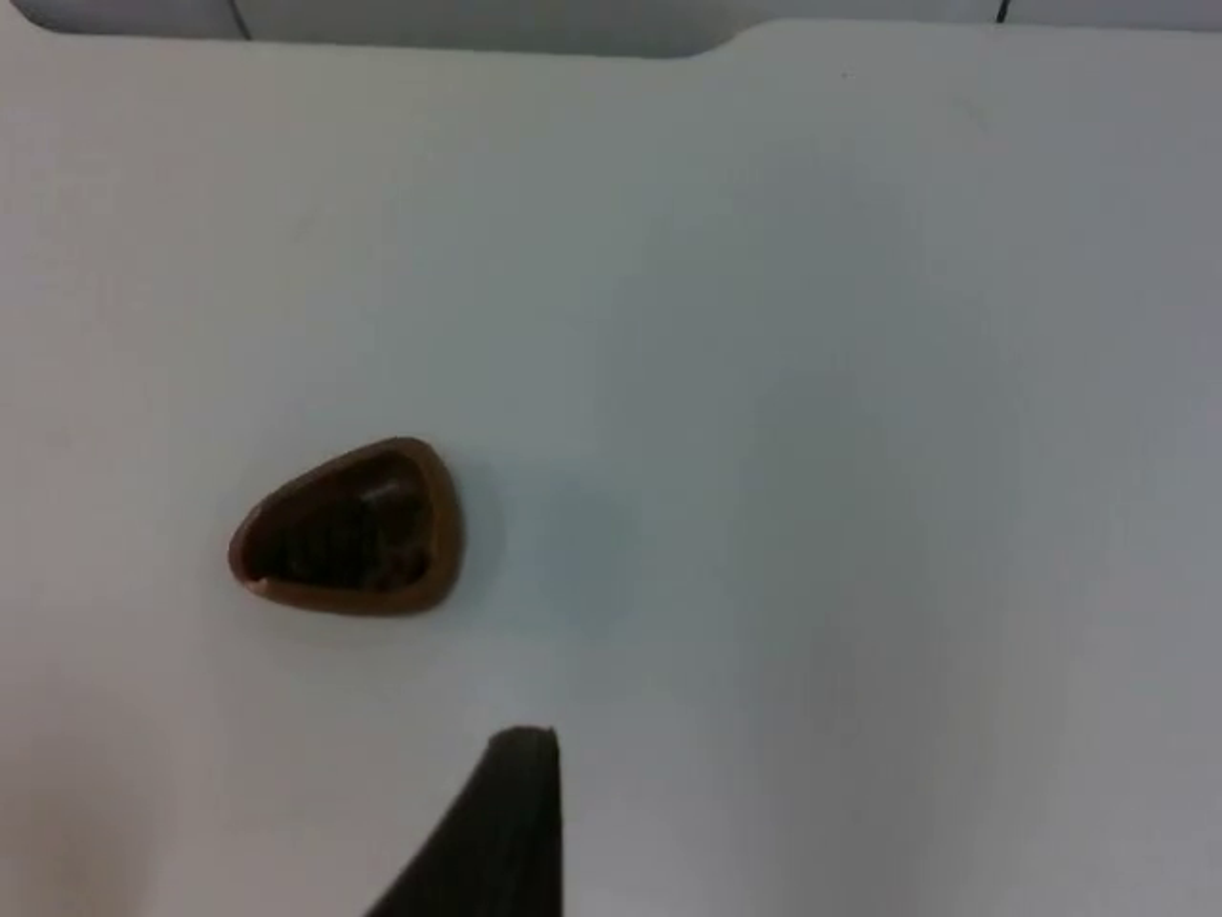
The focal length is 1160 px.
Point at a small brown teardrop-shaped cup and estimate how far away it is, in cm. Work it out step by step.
Pixel: (358, 539)
Edges: (229, 547), (458, 518)
Size in the image = sqrt((458 - 229)**2 + (547 - 518)**2) = 231 px
True size ~ 9.5 cm
Depth = focal length * true size / size in the image = 1160 * 9.5 / 231 = 47.7 cm
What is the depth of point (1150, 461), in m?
0.49
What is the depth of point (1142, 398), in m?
0.50
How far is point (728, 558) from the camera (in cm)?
48.5
